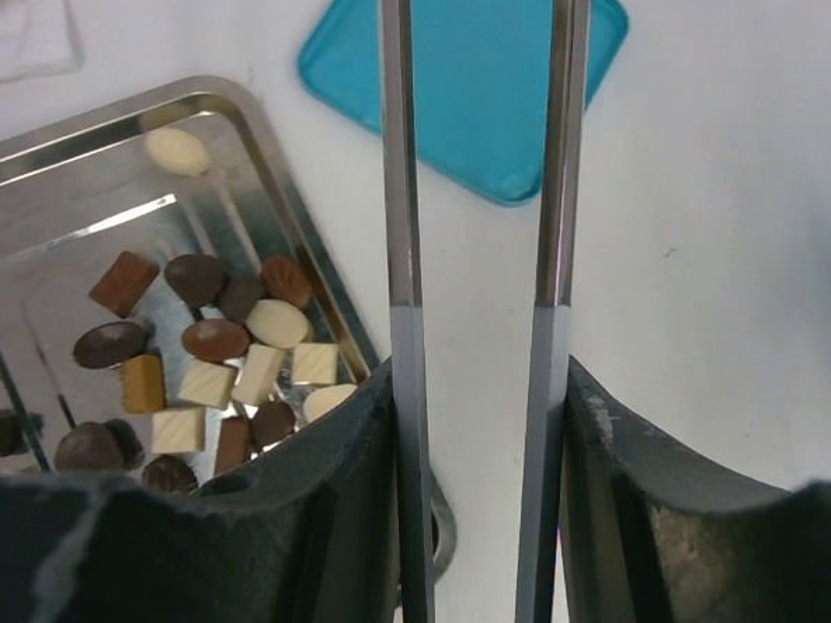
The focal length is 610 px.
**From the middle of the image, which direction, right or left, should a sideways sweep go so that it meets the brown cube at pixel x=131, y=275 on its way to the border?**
left

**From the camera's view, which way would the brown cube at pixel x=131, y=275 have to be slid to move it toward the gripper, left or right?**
right

